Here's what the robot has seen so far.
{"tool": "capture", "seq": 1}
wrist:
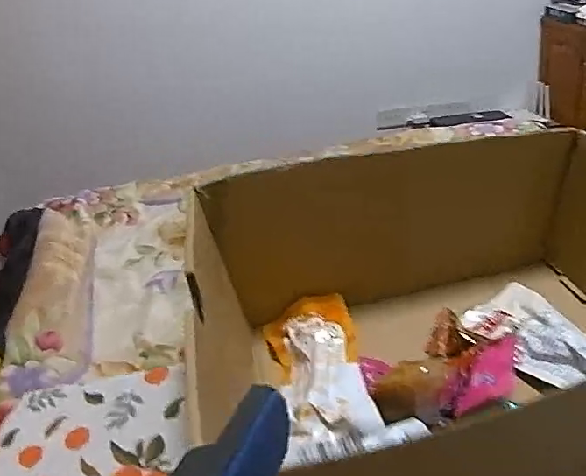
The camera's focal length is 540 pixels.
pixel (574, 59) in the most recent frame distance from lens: 74.3 inches.
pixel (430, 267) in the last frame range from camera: 16.7 inches.
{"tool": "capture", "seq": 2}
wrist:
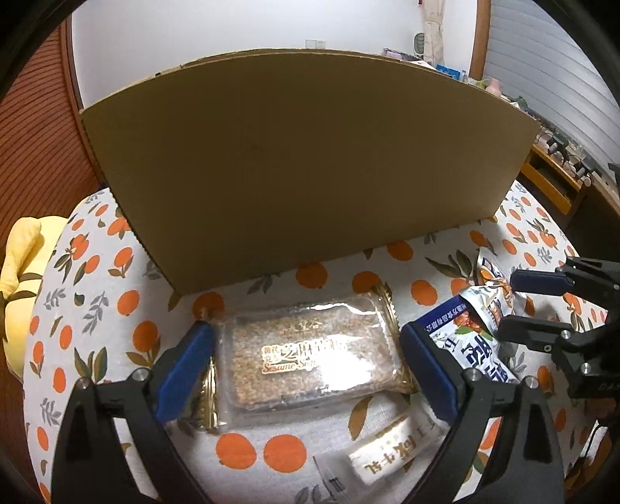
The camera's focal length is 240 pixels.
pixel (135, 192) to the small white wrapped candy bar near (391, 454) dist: 6.1 inches.
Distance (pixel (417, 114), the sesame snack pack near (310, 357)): 4.8 inches.
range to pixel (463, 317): 4.7 inches.
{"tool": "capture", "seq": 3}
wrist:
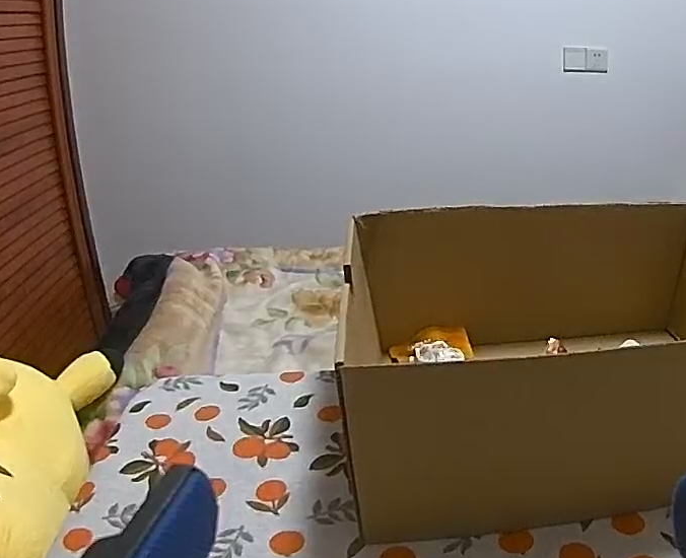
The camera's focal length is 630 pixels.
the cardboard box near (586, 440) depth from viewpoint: 11.9 inches.
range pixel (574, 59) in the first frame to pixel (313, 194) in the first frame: 78.5 inches.
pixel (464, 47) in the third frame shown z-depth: 81.0 inches.
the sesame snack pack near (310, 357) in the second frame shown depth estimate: 4.0 inches.
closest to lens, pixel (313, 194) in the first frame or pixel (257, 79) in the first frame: Pixel (313, 194) in the first frame.
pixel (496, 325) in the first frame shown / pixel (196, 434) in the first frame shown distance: 10.4 inches.
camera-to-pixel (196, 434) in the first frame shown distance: 7.2 inches.
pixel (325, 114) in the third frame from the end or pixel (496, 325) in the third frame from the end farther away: Pixel (325, 114) in the third frame from the end.
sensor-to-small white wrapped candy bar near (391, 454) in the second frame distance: 2.9 inches.
